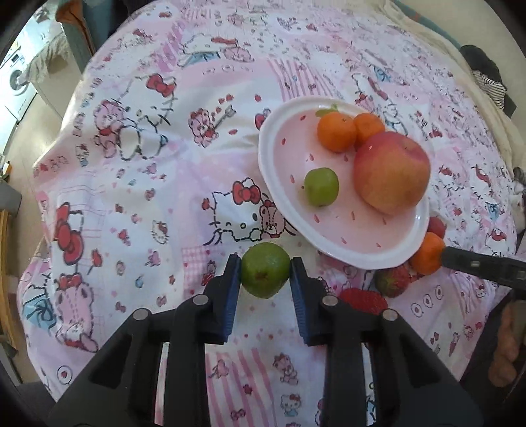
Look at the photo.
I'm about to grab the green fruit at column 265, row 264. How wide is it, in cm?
Around 2.9 centimetres, I'd say.
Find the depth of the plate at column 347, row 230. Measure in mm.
About 173 millimetres from the camera.
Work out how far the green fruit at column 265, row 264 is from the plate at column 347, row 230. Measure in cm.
Approximately 9.9 centimetres.
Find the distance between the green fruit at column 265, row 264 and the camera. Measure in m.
0.110 metres from the camera.
